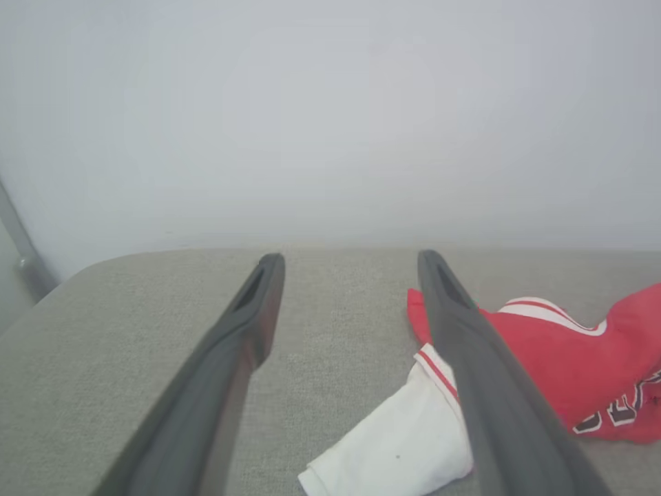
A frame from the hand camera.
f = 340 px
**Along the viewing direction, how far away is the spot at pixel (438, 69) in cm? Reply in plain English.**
It's roughly 49.6cm from the lens.

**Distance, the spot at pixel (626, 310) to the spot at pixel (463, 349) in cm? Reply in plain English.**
It comes to 29.5cm.

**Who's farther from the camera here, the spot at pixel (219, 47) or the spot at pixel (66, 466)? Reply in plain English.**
That's the spot at pixel (219, 47).

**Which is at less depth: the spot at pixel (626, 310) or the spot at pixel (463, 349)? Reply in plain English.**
The spot at pixel (463, 349) is closest.

